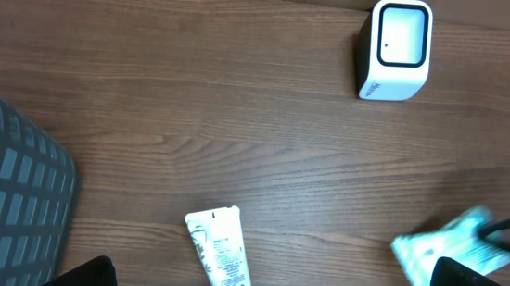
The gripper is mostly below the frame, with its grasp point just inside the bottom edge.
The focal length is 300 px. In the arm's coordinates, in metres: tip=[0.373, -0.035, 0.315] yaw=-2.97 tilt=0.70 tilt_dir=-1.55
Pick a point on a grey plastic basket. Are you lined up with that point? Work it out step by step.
Grey plastic basket: at (24, 175)
Going straight down, the gripper lands at: (238, 248)
Gap right in the picture ~ -0.196 m
Gap up in the picture ~ 0.064 m
Picture right, in the arm's axes = (cos(yaw), sin(yaw)) = (cos(-2.97), sin(-2.97)) = (-0.985, -0.171)
Picture up, in the arm's axes = (-sin(yaw), cos(yaw)) = (0.171, -0.985)
Move = gap right * picture right + gap up * picture up = -0.196 * (-0.985, -0.171) + 0.064 * (0.171, -0.985) = (0.204, -0.030) m
Goal = tip + move = (0.373, -0.035) + (0.204, -0.030) = (0.577, -0.065) m
Distance to move = sqrt(0.204**2 + (-0.030)**2) = 0.206 m
Lined up (within 0.02 m)? 0.206 >= 0.02, so no
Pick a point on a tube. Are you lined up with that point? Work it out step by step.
Tube: at (212, 225)
Going straight down, the gripper lands at: (238, 248)
Gap right in the picture ~ -0.034 m
Gap up in the picture ~ 0.028 m
Picture right, in the arm's axes = (cos(yaw), sin(yaw)) = (cos(-2.97), sin(-2.97)) = (-0.985, -0.171)
Picture up, in the arm's axes = (-sin(yaw), cos(yaw)) = (0.171, -0.985)
Move = gap right * picture right + gap up * picture up = -0.034 * (-0.985, -0.171) + 0.028 * (0.171, -0.985) = (0.038, -0.022) m
Goal = tip + move = (0.373, -0.035) + (0.038, -0.022) = (0.411, -0.057) m
Distance to move = sqrt(0.038**2 + (-0.022)**2) = 0.044 m
Lined up (within 0.02 m)? 0.044 >= 0.02, so no
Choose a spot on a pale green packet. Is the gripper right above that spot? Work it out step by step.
Pale green packet: at (453, 242)
Going straight down, the gripper lands at: (238, 248)
Gap right in the picture ~ 0.257 m
Gap up in the picture ~ 0.009 m
Picture right, in the arm's axes = (cos(yaw), sin(yaw)) = (cos(-2.97), sin(-2.97)) = (-0.985, -0.171)
Picture up, in the arm's axes = (-sin(yaw), cos(yaw)) = (0.171, -0.985)
Move = gap right * picture right + gap up * picture up = 0.257 * (-0.985, -0.171) + 0.009 * (0.171, -0.985) = (-0.252, -0.053) m
Goal = tip + move = (0.373, -0.035) + (-0.252, -0.053) = (0.121, -0.088) m
Distance to move = sqrt((-0.252)**2 + (-0.053)**2) = 0.258 m
Lined up (within 0.02 m)? 0.258 >= 0.02, so no
